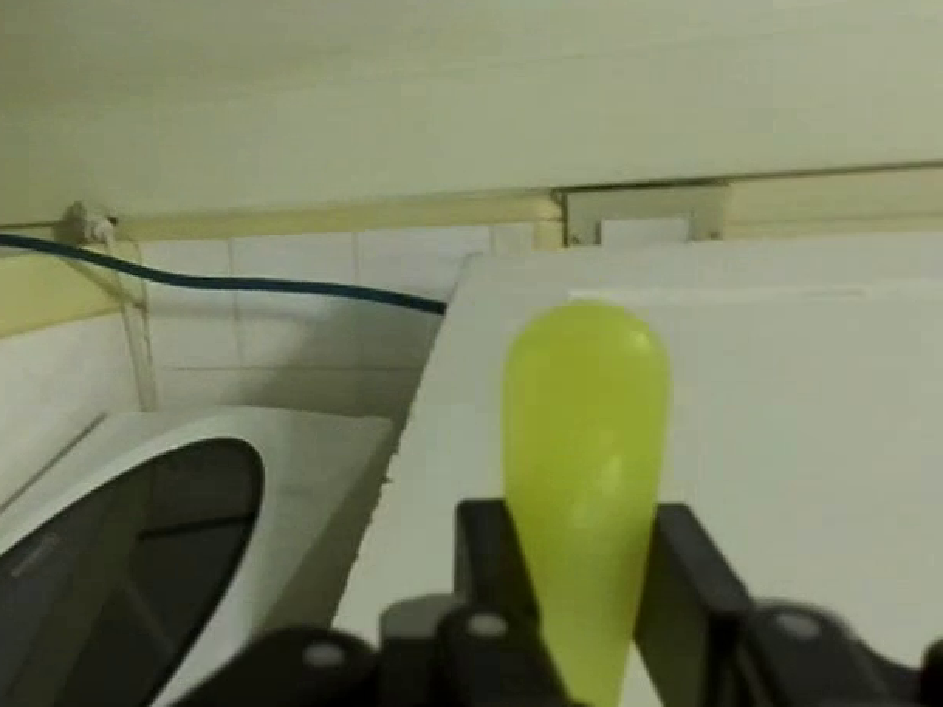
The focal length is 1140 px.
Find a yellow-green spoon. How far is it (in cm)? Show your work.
Location: (589, 361)
Endpoints: (509, 505), (652, 520)
Apparent size = sqrt((652 - 509)^2 + (520 - 505)^2) = 144 px
Real size: about 2.0 cm
Distance = focal length * real size / apparent size = 1140 * 2.0 / 144 = 15.8 cm
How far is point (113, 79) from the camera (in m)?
1.019
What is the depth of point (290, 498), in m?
0.738
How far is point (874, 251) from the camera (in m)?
0.660
